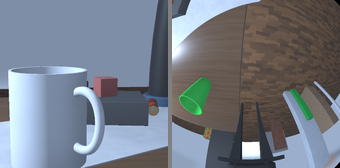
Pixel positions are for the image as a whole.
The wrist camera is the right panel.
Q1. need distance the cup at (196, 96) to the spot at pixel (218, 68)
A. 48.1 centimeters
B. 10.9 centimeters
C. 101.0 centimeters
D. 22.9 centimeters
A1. B

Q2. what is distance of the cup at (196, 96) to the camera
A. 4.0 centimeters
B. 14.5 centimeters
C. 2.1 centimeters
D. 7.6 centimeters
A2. B

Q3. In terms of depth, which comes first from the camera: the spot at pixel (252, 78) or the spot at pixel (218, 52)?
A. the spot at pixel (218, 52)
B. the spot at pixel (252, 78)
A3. A

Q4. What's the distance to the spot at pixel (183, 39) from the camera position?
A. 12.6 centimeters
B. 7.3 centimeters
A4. A

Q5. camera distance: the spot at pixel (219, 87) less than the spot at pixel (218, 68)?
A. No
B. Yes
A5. A

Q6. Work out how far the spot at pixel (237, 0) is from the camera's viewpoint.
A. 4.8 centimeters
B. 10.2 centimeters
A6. B

